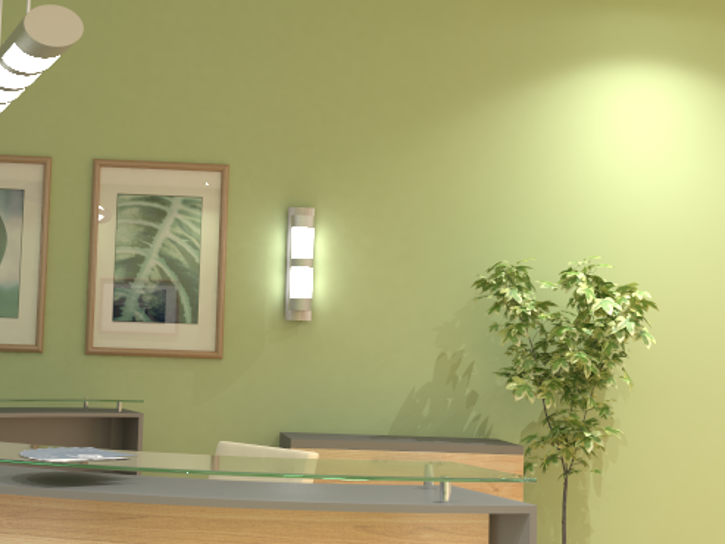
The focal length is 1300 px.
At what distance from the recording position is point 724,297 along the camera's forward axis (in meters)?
7.10

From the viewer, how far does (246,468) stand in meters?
2.93

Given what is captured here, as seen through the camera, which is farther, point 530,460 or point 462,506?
point 530,460

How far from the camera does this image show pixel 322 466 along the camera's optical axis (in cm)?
305

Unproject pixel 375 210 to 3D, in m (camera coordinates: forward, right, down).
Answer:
(6.80, 0.07, -0.32)

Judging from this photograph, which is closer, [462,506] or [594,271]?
[462,506]

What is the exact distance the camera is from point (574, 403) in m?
6.54

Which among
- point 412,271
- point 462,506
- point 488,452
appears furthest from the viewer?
point 412,271

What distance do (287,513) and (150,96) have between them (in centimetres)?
409

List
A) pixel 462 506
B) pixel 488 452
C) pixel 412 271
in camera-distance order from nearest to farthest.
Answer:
1. pixel 462 506
2. pixel 488 452
3. pixel 412 271

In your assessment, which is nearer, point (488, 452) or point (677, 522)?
point (488, 452)

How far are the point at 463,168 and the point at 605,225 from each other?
800 millimetres

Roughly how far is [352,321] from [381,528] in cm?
382

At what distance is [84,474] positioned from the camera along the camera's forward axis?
10.5 ft

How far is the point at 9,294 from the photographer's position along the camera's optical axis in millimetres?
6446

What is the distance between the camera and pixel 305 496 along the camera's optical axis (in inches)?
117

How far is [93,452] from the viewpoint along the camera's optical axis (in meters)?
3.15

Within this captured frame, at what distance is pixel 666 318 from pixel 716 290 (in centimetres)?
31

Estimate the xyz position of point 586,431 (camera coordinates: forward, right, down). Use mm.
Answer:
(6574, 1080, 775)

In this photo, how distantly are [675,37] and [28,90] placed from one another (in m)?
3.43

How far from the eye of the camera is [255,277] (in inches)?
263

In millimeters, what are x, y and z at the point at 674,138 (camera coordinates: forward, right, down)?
(7104, 1634, -707)

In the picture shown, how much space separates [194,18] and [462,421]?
2496 mm
